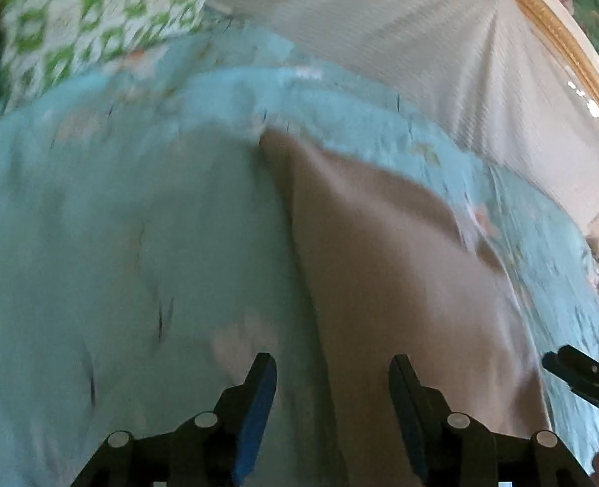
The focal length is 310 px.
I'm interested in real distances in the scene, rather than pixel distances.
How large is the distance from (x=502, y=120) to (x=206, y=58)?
633 millimetres

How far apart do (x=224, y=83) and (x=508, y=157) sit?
0.687 m

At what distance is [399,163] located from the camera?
0.421 meters

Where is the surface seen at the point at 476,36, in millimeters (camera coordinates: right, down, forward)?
(333, -435, 442)

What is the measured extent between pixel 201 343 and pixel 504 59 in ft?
2.436

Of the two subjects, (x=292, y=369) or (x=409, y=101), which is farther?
(x=409, y=101)

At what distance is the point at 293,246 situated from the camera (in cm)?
24.2

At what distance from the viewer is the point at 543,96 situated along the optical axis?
523 millimetres

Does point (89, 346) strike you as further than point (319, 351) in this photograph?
No

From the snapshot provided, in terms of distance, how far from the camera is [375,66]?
20.73 inches

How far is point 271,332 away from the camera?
0.630 ft

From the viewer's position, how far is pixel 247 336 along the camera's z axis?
0.603ft

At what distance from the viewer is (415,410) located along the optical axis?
0.075 m

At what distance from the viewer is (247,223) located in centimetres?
23.5

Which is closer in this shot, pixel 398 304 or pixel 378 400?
pixel 378 400

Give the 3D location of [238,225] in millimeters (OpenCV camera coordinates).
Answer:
(-46, -14, 229)

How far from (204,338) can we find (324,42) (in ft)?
1.832
